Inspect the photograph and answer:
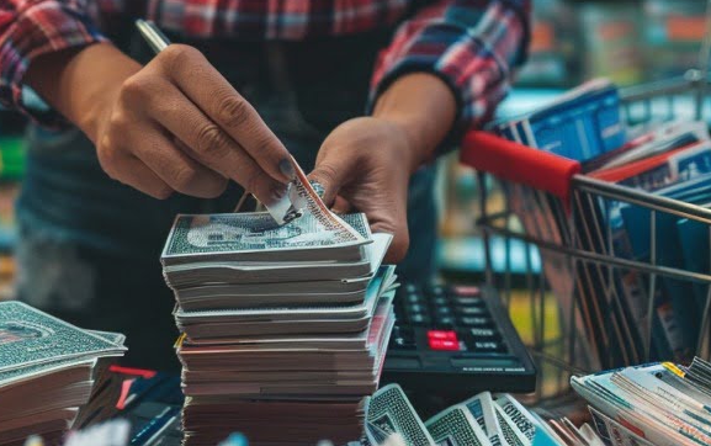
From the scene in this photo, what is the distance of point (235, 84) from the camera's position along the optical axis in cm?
122

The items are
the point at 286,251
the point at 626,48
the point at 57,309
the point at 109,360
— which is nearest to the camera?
the point at 286,251

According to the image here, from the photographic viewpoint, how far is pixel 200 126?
80cm

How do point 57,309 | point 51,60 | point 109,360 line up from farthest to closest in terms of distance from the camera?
point 57,309 → point 51,60 → point 109,360

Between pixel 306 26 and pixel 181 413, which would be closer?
pixel 181 413

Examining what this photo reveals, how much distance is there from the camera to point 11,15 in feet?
3.50

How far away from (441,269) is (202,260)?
2.10 m

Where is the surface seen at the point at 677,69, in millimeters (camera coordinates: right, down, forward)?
(793, -381, 2654)

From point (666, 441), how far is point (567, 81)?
83.9 inches

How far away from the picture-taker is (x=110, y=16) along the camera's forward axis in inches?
49.0

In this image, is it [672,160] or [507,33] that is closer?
[672,160]

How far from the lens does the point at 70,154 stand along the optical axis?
4.14 feet

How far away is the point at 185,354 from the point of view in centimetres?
71

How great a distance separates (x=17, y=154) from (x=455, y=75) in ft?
6.35

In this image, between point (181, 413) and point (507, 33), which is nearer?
point (181, 413)

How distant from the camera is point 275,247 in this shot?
710 millimetres

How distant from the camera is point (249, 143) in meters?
0.79

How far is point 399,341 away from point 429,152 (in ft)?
1.07

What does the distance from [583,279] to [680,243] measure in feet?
0.28

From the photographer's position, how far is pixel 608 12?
2644mm

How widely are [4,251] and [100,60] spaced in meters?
2.04

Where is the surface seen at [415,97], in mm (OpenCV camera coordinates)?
(63, -133, 1107)

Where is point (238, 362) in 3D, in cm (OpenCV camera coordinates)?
(-8, 10, 71)
